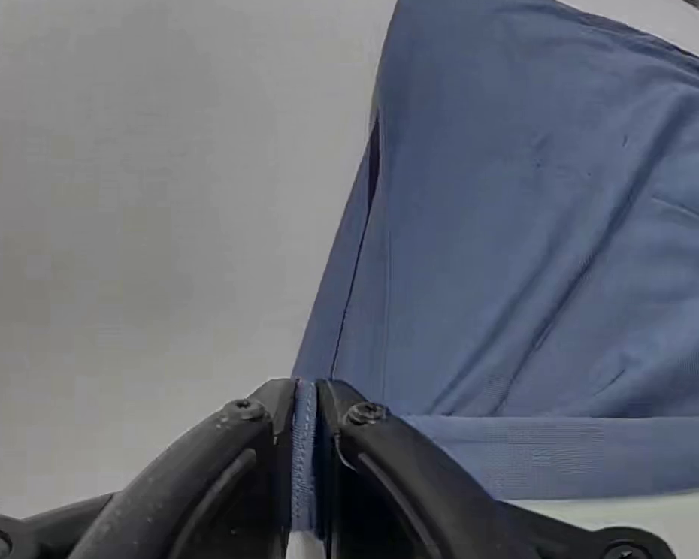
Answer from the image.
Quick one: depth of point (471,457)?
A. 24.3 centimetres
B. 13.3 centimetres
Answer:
B.
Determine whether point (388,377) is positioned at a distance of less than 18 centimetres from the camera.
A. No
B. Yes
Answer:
B.
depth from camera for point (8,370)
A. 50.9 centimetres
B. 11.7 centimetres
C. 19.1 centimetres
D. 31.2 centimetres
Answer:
B.
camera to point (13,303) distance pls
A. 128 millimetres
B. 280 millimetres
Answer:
A.
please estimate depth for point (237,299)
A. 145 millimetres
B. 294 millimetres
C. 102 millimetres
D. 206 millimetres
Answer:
A.
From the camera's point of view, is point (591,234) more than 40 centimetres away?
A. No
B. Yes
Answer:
A.
